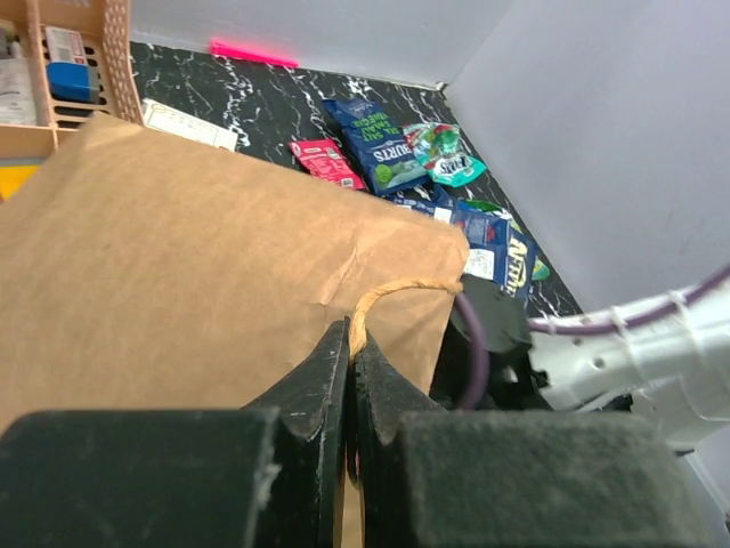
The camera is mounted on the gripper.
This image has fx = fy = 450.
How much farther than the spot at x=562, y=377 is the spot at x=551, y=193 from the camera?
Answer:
570 millimeters
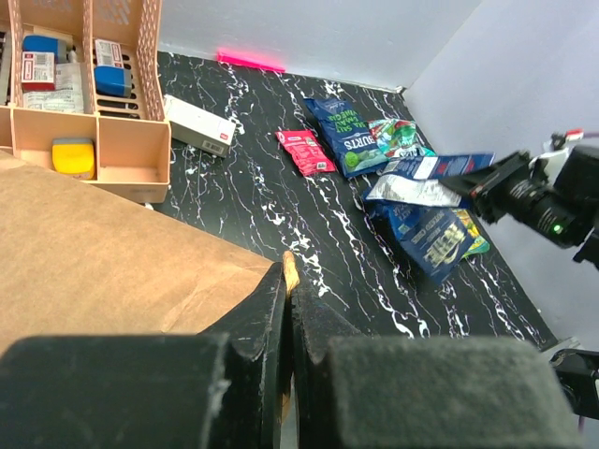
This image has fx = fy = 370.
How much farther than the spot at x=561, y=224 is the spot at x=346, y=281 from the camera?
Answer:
129 millimeters
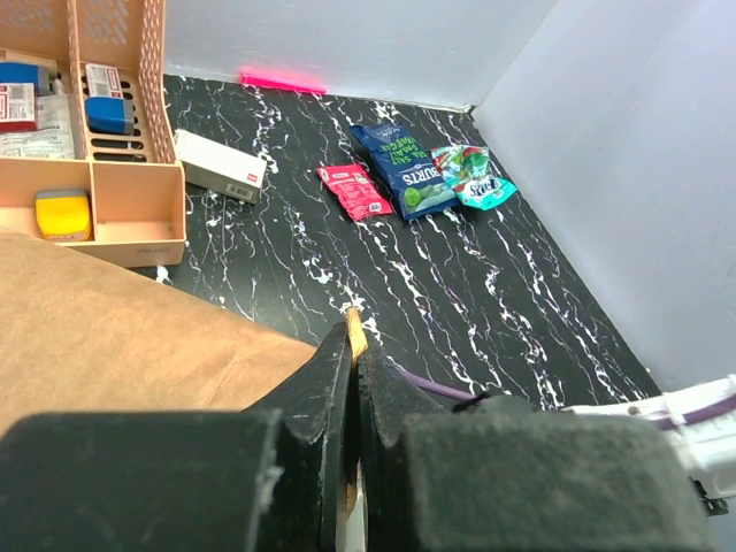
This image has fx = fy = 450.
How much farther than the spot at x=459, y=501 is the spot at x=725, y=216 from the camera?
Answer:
653 millimeters
